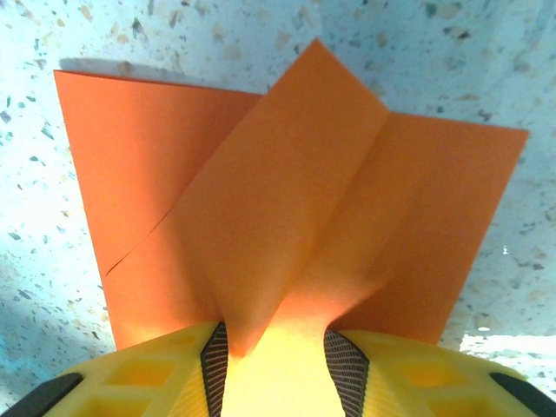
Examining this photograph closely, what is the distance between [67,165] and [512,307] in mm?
110

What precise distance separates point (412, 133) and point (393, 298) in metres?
0.038

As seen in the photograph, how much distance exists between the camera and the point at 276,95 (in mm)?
64

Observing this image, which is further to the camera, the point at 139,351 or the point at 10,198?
the point at 10,198

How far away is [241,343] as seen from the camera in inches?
3.82

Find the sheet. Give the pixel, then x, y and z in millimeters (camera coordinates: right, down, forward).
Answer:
(287, 199), at (2, -3, 72)

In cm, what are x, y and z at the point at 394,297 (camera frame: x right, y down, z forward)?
(2.6, 1.9, 7.7)

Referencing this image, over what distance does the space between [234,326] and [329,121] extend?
0.062 metres

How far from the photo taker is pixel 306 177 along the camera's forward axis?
68 millimetres

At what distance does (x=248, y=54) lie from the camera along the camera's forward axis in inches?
2.46

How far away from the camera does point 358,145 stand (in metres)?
0.063

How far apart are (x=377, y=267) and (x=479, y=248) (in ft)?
0.067

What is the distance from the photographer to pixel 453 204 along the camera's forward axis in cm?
6.4

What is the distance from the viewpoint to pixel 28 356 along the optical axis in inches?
5.55

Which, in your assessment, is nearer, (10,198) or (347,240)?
(347,240)

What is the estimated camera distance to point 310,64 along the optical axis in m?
0.060

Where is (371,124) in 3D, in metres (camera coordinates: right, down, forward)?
(0.017, -0.016, 0.061)
